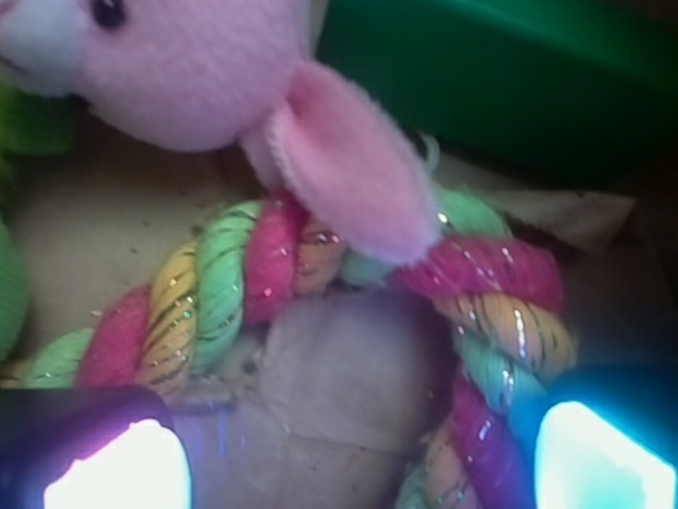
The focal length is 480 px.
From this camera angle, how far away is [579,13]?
2.62 inches

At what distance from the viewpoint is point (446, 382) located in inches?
3.30

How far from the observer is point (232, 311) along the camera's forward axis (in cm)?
6.5

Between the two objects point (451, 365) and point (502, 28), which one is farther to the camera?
point (451, 365)

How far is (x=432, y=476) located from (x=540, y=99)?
5.9 centimetres

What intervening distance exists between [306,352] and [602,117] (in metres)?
0.061

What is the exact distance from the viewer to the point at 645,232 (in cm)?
9.0

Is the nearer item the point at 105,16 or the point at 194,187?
the point at 105,16

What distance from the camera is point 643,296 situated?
0.087m

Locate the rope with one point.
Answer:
[222, 283]

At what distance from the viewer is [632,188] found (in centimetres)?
9.1

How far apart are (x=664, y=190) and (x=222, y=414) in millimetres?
91

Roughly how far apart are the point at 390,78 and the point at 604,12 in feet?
0.109

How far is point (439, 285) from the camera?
0.066 metres

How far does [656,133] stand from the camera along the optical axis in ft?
0.244

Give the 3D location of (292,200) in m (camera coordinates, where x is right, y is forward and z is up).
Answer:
(-0.006, 0.067, 0.007)

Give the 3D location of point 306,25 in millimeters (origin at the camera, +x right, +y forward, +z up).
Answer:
(-4, 60, 29)
